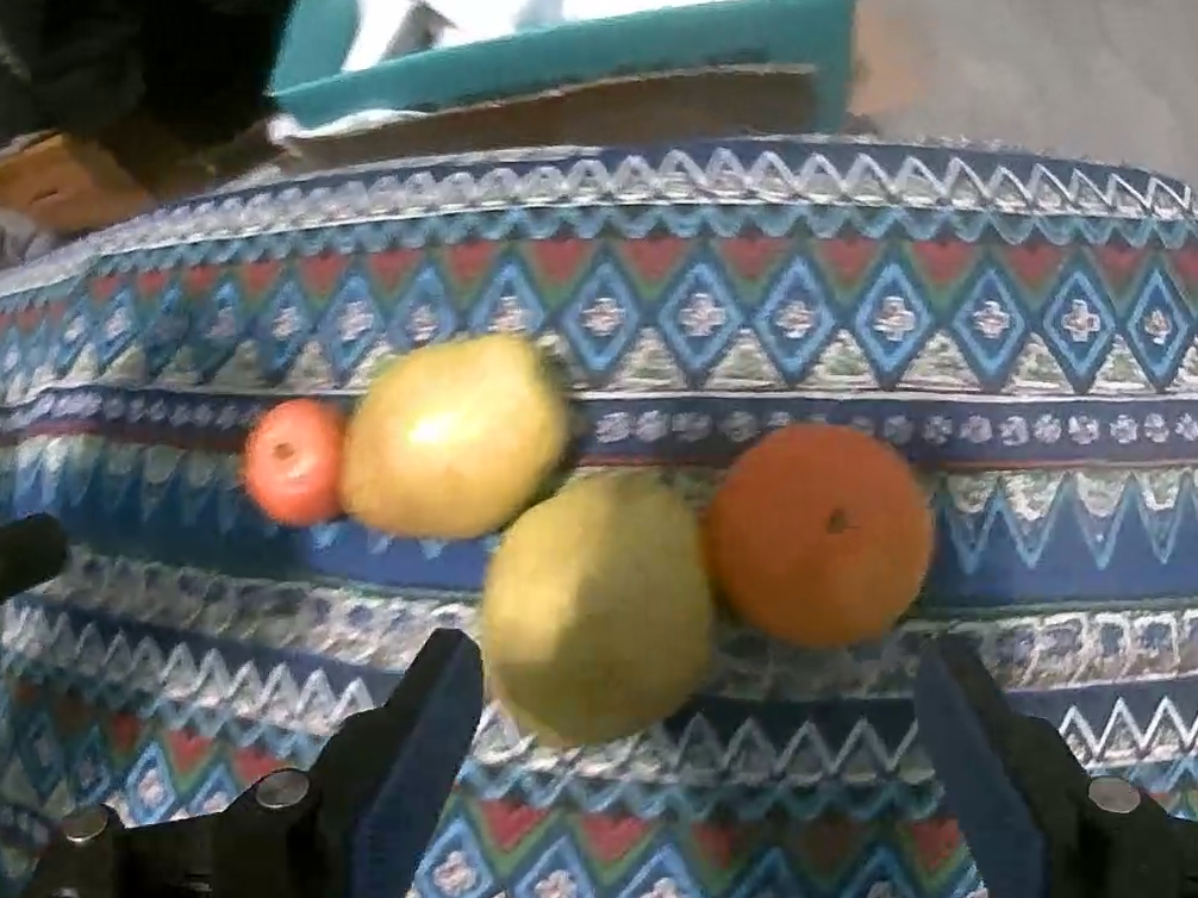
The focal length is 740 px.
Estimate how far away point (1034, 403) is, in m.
0.248
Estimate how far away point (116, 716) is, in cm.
22.8
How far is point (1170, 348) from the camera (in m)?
0.240
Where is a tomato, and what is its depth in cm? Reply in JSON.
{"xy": [292, 460], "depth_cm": 22.5}
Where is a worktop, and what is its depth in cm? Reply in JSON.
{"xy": [730, 880], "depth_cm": 21.3}
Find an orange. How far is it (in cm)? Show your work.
Pixel: (822, 535)
Edge pixels: (705, 535), (934, 535)
Size in pixels = 934 − 705 = 229 px
Physical size ≈ 6.5 cm
Distance from the camera = focal length × physical size / size in pixels = 740 × 6.5 / 229 = 21.0 cm
